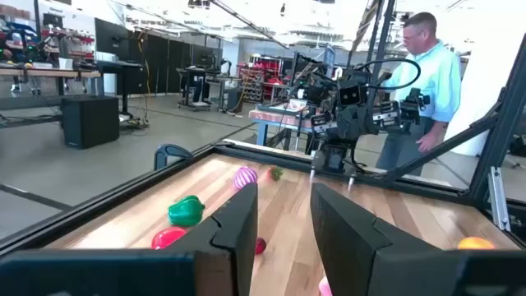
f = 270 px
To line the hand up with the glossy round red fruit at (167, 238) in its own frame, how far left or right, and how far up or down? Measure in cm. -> left 13.9 / down 17.0
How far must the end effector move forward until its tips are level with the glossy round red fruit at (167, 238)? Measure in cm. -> 18.9
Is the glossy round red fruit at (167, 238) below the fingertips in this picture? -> yes
